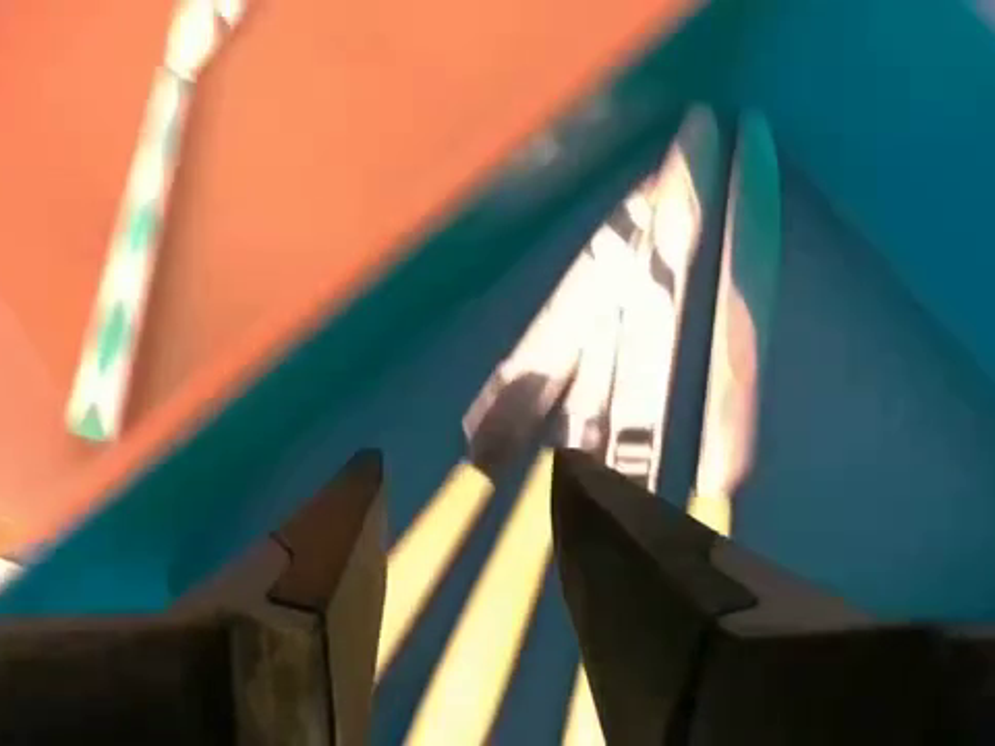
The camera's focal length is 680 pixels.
The gripper must shift which way to line up with the green-and-white striped marker located at <193, 42>, left or right?

Left

Approach-axis distance from fingertips to the green-and-white striped marker located at <193, 42>, please. Report lengths in millimeters.

140 mm

What's the image-vertical offset of the green-and-white striped marker located at <193, 42> from the gripper's line in the wrist camera? Report lengths in millimeters.

79 mm up

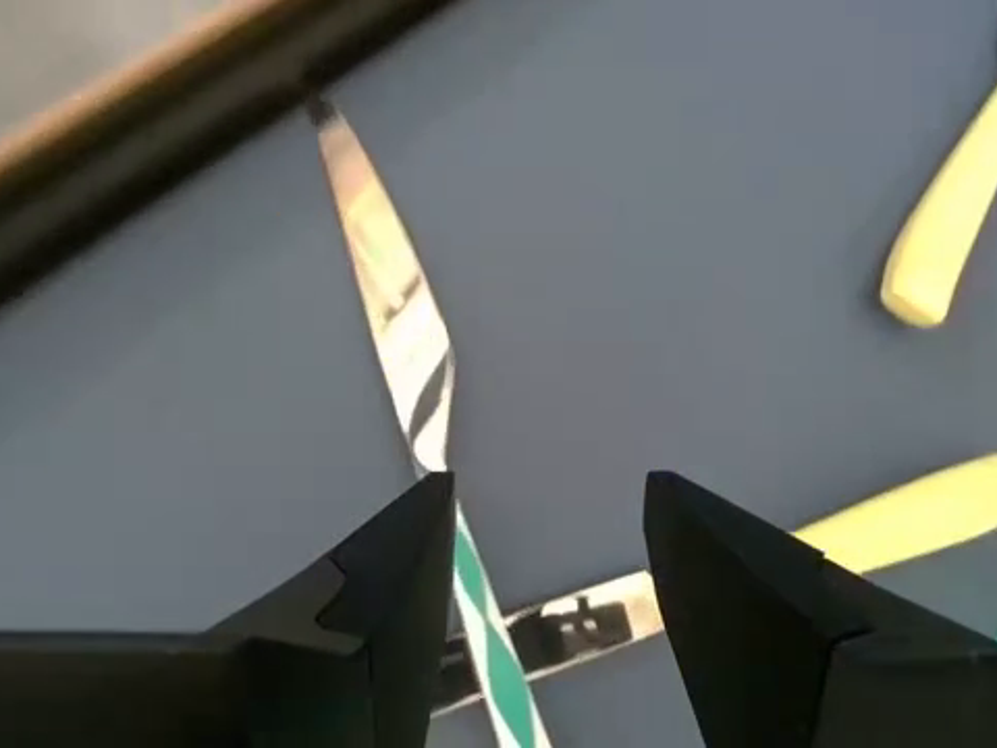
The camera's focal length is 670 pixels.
The gripper must shift which way to line up with the yellow-handled knife located at <933, 242>, left or right?

Right

Approach-axis distance from fingertips to the yellow-handled knife located at <933, 242>, please. Report lengths in millimeters.

107 mm

What's the image-vertical offset of the yellow-handled knife located at <933, 242> from the gripper's line in the wrist camera? Report lengths in millimeters.

26 mm up

